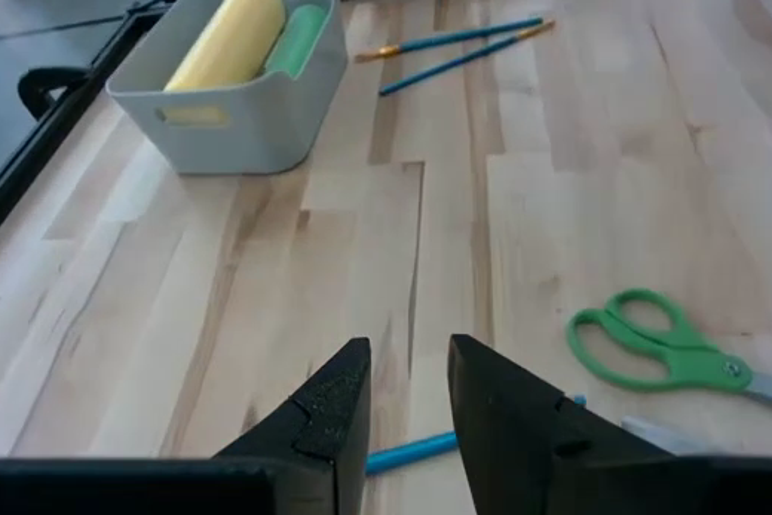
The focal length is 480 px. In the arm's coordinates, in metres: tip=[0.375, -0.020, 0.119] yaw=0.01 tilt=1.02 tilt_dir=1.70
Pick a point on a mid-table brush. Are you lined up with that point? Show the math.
Mid-table brush: at (406, 448)
Where the gripper would land if lowered straight down: (446, 497)
Offset right in the picture ≈ -0.017 m
Offset up in the picture ≈ 0.021 m
Picture right, in the arm's axes = (cos(yaw), sin(yaw)) = (cos(0.01), sin(0.01)) = (1.000, 0.010)
Picture up, in the arm's axes = (-sin(yaw), cos(yaw)) = (-0.010, 1.000)
Move = offset right × picture right + offset up × picture up = -0.017 × (1.000, 0.010) + 0.021 × (-0.010, 1.000) = (-0.017, 0.021) m
New position = tip + move = (0.375, -0.020) + (-0.017, 0.021) = (0.358, 0.001) m
Distance to move = √((-0.017)² + 0.021²) = 0.027 m
Lined up (within 0.02 m)? 0.027 ≥ 0.02, so no
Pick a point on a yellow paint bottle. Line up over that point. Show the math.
Yellow paint bottle: at (230, 37)
Where the gripper would land if lowered straight down: (446, 497)
Offset right in the picture ≈ -0.124 m
Offset up in the picture ≈ 0.308 m
Picture right, in the arm's axes = (cos(yaw), sin(yaw)) = (cos(0.01), sin(0.01)) = (1.000, 0.010)
Picture up, in the arm's axes = (-sin(yaw), cos(yaw)) = (-0.010, 1.000)
Move = offset right × picture right + offset up × picture up = -0.124 × (1.000, 0.010) + 0.308 × (-0.010, 1.000) = (-0.127, 0.307) m
New position = tip + move = (0.375, -0.020) + (-0.127, 0.307) = (0.248, 0.287) m
Distance to move = √((-0.127)² + 0.307²) = 0.332 m
Already lined up (within 0.02 m)? 0.332 ≥ 0.02, so no
